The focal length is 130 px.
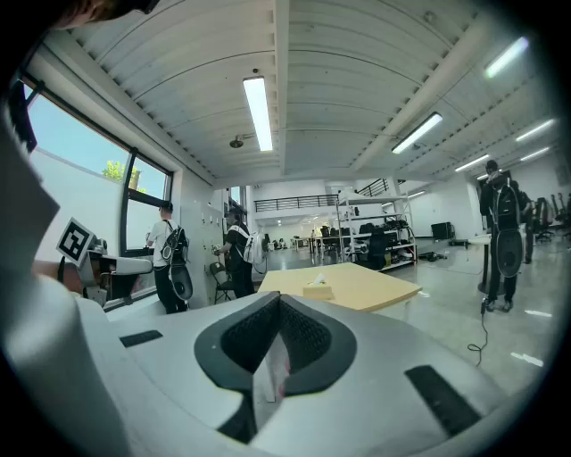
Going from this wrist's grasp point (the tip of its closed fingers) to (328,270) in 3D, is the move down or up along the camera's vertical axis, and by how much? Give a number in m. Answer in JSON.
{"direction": "down", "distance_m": 0.385}

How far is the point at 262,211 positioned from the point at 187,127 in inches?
138.48

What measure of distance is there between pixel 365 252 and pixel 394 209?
77.62 inches

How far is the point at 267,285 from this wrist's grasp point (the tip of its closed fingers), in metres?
1.049

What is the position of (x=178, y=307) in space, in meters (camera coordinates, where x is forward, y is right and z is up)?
(1.381, -1.406, -1.066)

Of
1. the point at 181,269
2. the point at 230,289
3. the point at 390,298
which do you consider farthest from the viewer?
the point at 230,289

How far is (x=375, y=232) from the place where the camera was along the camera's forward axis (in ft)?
8.120

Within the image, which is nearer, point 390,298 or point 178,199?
point 390,298

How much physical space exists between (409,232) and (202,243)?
452.9cm

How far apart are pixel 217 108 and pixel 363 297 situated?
2.424 metres

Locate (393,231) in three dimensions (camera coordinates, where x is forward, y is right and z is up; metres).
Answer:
(2.691, 2.583, -0.086)

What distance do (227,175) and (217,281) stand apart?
8.301 ft

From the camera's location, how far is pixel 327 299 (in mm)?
685

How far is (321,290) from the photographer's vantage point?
693mm

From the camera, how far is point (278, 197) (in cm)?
491.8

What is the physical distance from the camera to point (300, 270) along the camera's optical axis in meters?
1.421

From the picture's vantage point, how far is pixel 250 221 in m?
4.721

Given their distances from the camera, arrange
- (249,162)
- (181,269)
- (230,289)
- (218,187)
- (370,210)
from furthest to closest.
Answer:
(370,210) → (218,187) → (249,162) → (230,289) → (181,269)

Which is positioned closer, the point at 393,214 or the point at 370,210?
the point at 393,214

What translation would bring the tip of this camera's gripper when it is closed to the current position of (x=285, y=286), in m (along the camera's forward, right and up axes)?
(0.906, 0.016, -0.404)

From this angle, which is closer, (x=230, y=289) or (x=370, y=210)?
(x=230, y=289)

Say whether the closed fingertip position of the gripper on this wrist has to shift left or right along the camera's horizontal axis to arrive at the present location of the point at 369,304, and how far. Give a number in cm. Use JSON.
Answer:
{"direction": "right", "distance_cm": 44.1}

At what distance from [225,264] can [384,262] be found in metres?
3.082

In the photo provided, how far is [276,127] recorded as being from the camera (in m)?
1.805

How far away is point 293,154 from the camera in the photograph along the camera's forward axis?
262.7 cm

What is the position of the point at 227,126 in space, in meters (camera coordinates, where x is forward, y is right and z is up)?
(1.643, -0.831, 1.511)

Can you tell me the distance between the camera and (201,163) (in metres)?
2.469
